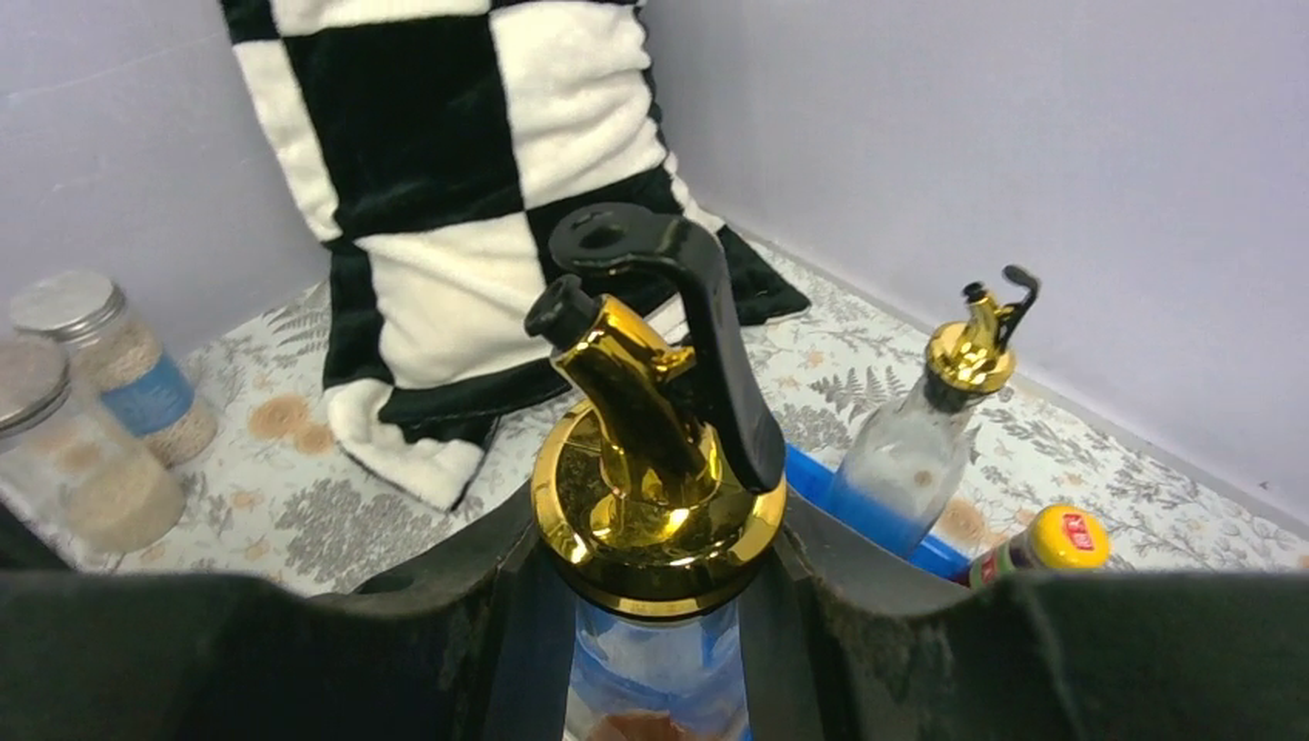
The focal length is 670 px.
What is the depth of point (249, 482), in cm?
50.5
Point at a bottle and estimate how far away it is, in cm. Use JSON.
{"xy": [656, 474], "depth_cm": 8.7}
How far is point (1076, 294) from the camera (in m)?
0.581
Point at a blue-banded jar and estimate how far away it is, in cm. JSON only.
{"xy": [70, 309], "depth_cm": 40.8}
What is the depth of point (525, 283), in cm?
51.9
